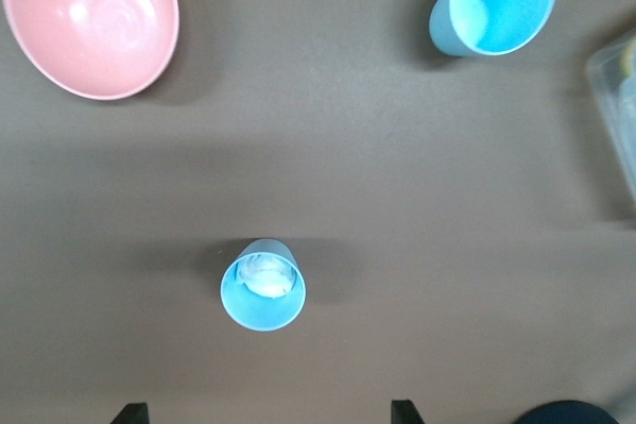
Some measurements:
how far do my fingers have to go to hit the light-blue cup located at (471, 18), each way
[cm]
=> 17.0 centimeters to the right, 25.0 centimeters up and 23.3 centimeters forward to reach the light-blue cup located at (471, 18).
Are my finger tips less than 30 centimeters off from the pink bowl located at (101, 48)? Answer yes or no.
=> no
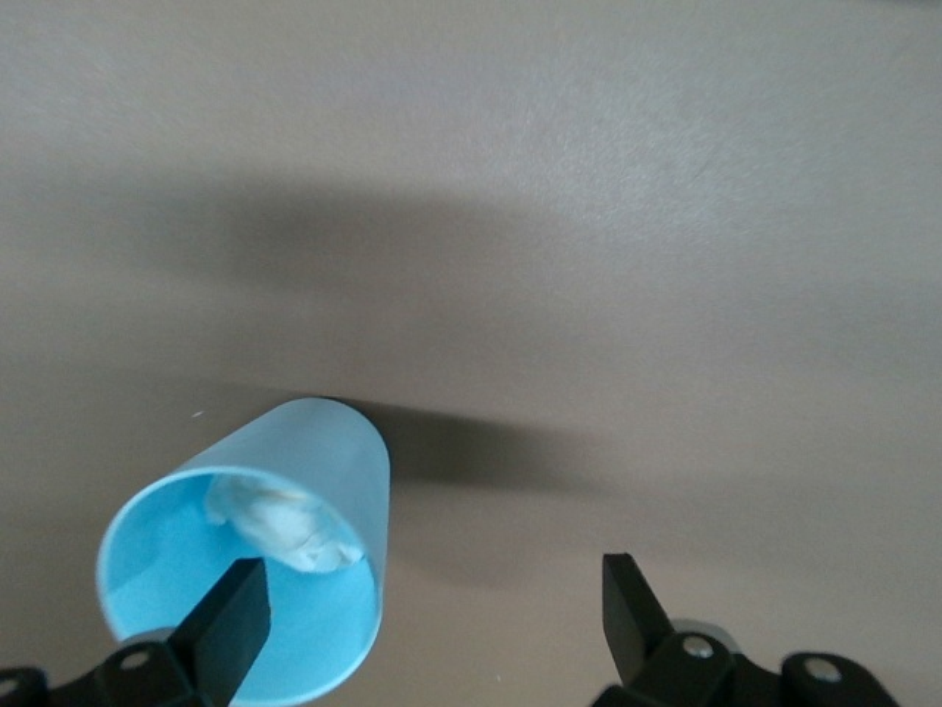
Are my finger tips less than 10 centimeters off from the light-blue cup? Answer yes or no.
=> yes
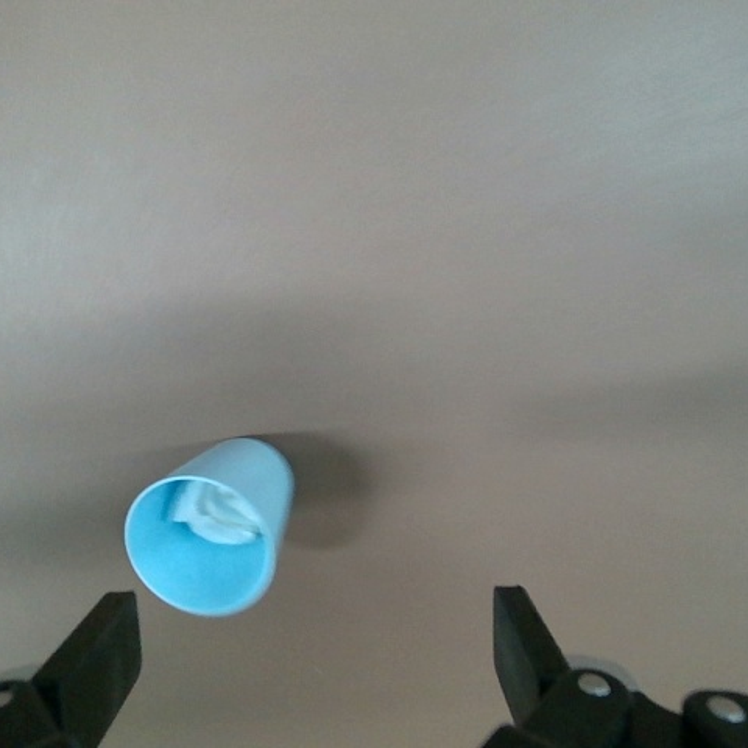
Are my finger tips less than 30 centimeters off from the light-blue cup? Answer yes or no.
=> yes
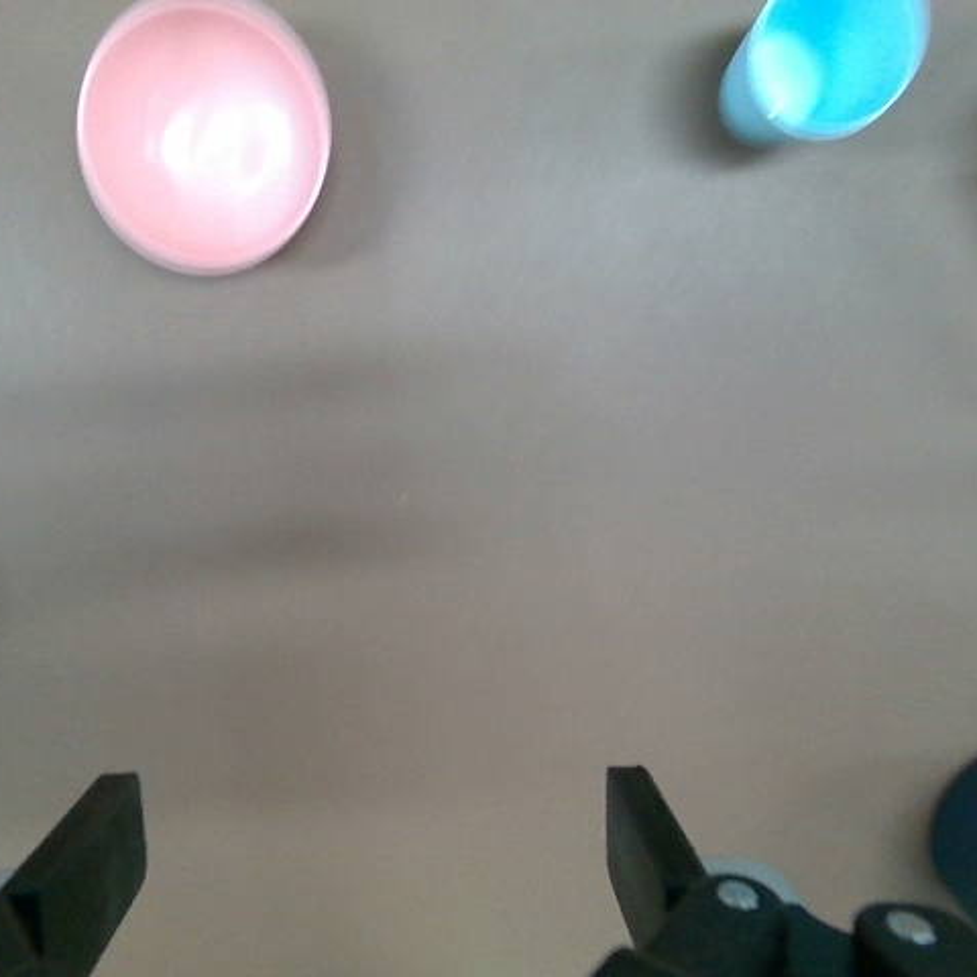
Are my finger tips less than 20 centimeters off from the pink bowl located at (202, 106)? Answer yes or no.
=> no
